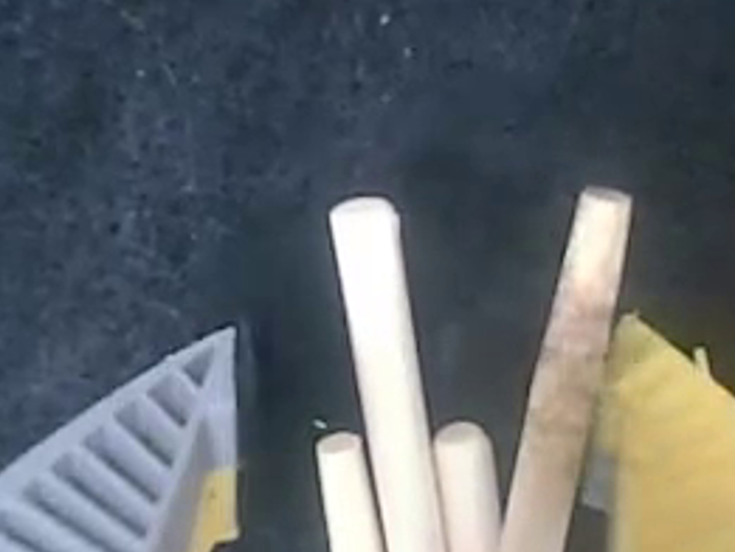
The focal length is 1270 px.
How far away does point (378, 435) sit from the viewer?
0.404 ft

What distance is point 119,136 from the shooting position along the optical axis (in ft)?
0.40

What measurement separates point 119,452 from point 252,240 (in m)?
0.03

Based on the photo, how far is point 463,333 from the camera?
0.13 m

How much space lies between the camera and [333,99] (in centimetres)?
12.1

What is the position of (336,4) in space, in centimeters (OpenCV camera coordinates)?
(-0.3, -2.6, 11.9)

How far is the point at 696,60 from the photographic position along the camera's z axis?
4.77 inches

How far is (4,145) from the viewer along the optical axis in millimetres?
122

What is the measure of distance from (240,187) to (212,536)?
0.03 meters

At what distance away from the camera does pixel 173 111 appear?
0.12m

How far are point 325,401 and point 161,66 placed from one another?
0.04 meters

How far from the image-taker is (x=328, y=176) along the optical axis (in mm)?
124

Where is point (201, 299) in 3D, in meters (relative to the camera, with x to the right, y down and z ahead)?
(-0.017, 0.002, 0.128)

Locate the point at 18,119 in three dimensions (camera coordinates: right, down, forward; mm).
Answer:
(-33, -15, 121)

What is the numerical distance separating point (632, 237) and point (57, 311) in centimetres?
5.8

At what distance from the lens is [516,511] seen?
4.78 inches

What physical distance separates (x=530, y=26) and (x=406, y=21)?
12 mm
